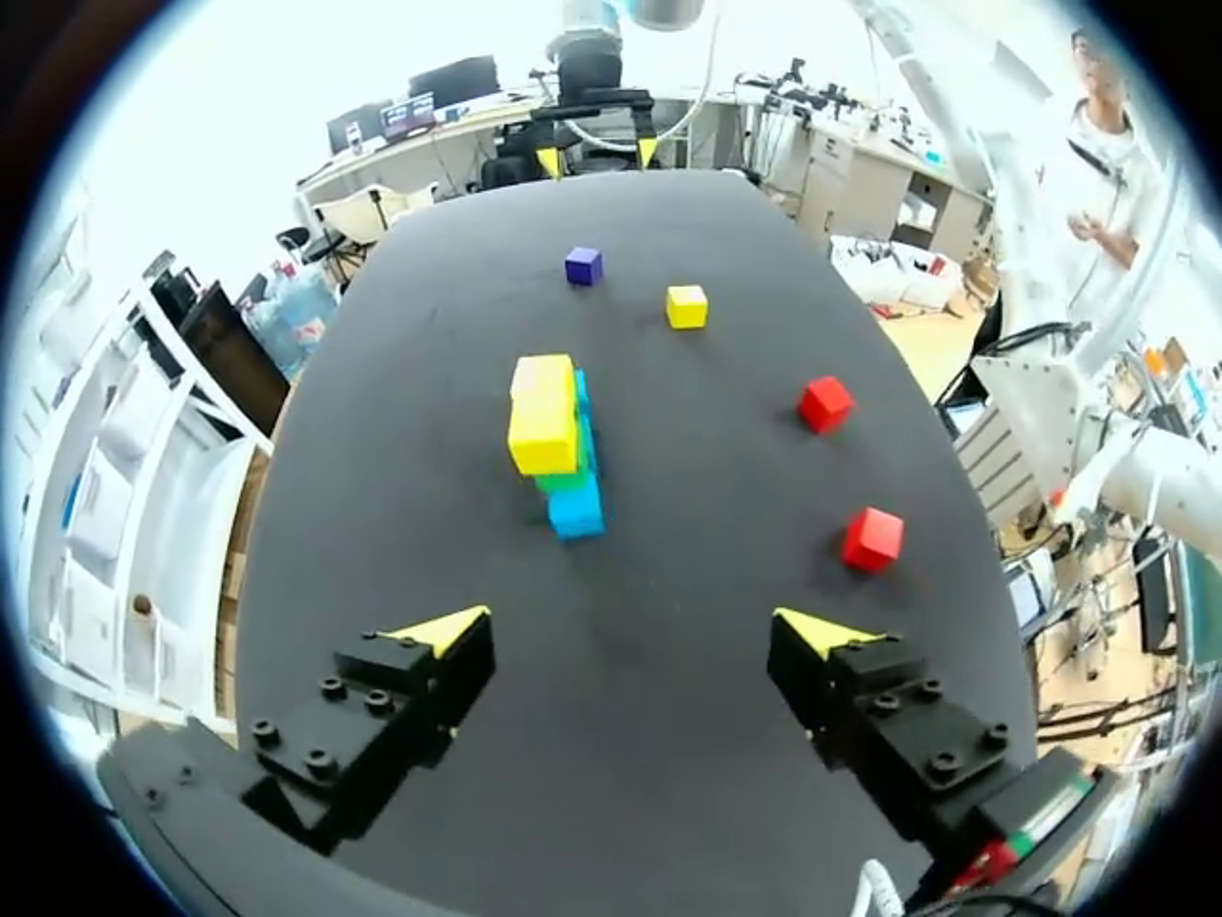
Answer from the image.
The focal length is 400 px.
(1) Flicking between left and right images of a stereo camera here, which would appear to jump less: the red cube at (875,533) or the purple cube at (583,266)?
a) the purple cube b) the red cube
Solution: a
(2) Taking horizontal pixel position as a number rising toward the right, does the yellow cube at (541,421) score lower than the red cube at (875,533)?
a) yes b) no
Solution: a
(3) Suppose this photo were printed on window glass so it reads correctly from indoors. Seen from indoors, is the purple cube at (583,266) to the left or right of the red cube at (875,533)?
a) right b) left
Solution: b
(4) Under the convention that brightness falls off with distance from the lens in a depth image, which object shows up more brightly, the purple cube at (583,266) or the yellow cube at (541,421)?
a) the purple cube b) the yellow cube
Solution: b
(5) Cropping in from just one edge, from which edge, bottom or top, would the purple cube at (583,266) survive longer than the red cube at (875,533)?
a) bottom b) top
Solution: a
